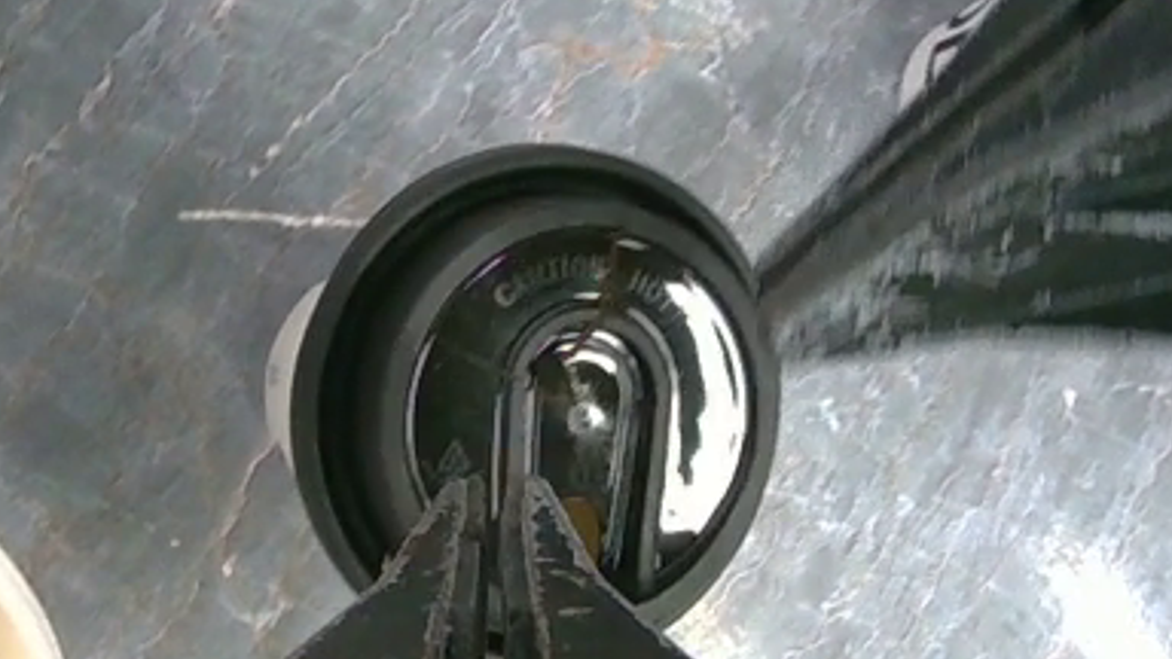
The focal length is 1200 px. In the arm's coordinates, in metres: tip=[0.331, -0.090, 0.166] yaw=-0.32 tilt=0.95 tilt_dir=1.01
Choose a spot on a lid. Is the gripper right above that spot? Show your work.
Lid: pixel (535, 367)
Spot straight below the gripper: (295, 450)
Offset right in the picture ≈ 0.020 m
Offset up in the picture ≈ 0.017 m
Picture right, in the arm's axes = (cos(yaw), sin(yaw)) = (cos(-0.32), sin(-0.32)) = (0.949, -0.315)
Picture up, in the arm's axes = (-sin(yaw), cos(yaw)) = (0.315, 0.949)
Move = offset right × picture right + offset up × picture up = 0.020 × (0.949, -0.315) + 0.017 × (0.315, 0.949) = (0.024, 0.010) m
Goal = tip + move = (0.331, -0.090) + (0.024, 0.010) = (0.355, -0.080) m
Length of the move = √(0.024² + 0.010²) = 0.026 m
Lined up (within 0.02 m)? 0.026 ≥ 0.02, so no
